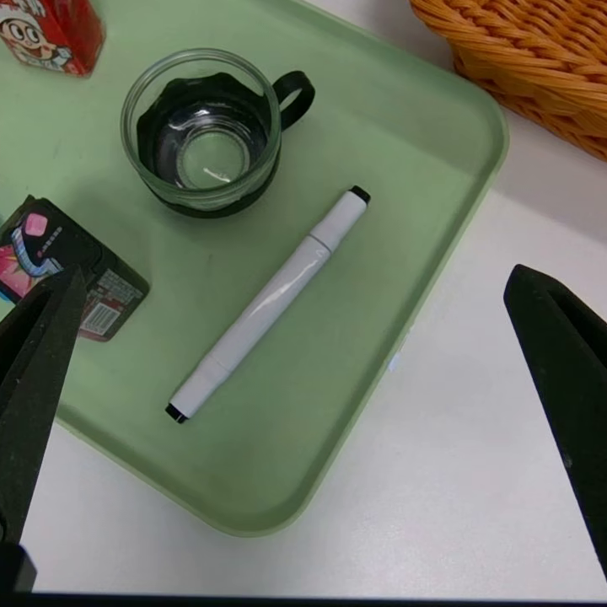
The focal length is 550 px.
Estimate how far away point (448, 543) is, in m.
0.27
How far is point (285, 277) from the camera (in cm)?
28.1
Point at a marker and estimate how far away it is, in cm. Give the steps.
Pixel: (276, 294)
Edges: (174, 417), (366, 190)
Span in pixels = √((366 - 174)² + (417 - 190)²) = 297 px
Real span ≈ 15.4 cm
Depth = focal length × real span / span in pixels = 550 × 15.4 / 297 = 28.5 cm
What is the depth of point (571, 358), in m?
0.09
